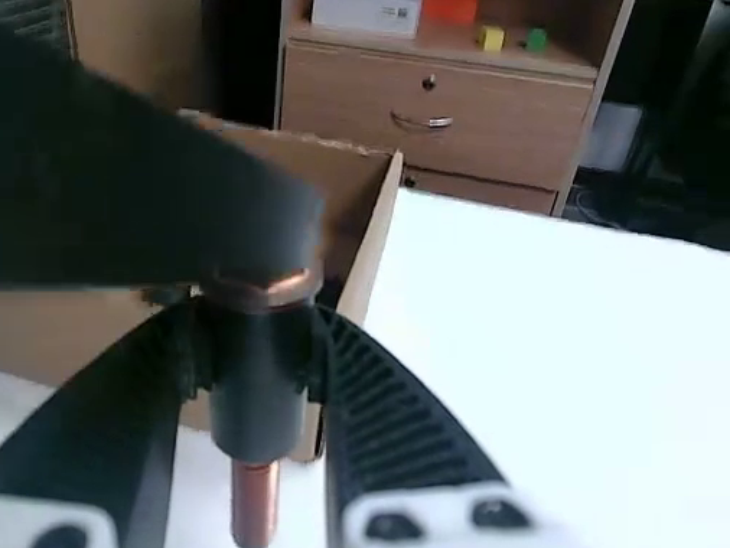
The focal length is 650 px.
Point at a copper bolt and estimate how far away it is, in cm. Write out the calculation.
Pixel: (256, 511)
Edge pixels: (231, 506), (277, 506)
Size in the image = 277 - 231 = 46 px
Physical size: about 1.0 cm
Depth = focal length * physical size / size in the image = 650 * 1.0 / 46 = 14.1 cm
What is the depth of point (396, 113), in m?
1.101
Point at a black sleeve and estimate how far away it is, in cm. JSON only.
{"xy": [257, 397], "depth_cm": 12.3}
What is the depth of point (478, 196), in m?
1.139
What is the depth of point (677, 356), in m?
0.281
